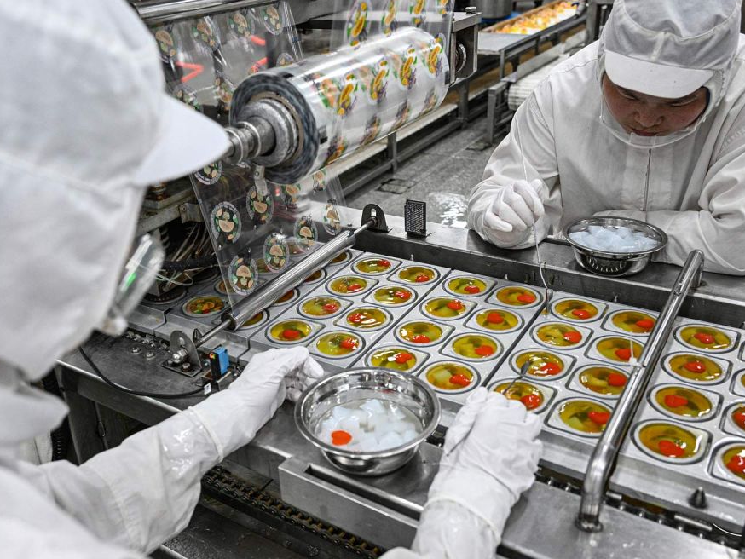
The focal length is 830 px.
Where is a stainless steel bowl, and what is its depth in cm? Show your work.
Position in the image: (366, 391)
Edges: (293, 417), (440, 411)
Size in pixels = sqrt((440 - 293)^2 + (417 - 411)^2) = 147 px
True size ≈ 20.8 cm
Distance = focal length * true size / size in pixels = 830 * 20.8 / 147 = 117.4 cm
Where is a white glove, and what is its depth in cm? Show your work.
Position in the image: (480, 476)
Edges: (445, 555), (511, 400)
Size in pixels = sqrt((511 - 445)^2 + (555 - 400)^2) = 168 px
True size ≈ 20.5 cm
Distance = focal length * true size / size in pixels = 830 * 20.5 / 168 = 101.3 cm
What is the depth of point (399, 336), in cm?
141.1
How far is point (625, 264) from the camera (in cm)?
146.1
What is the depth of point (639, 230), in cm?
157.6
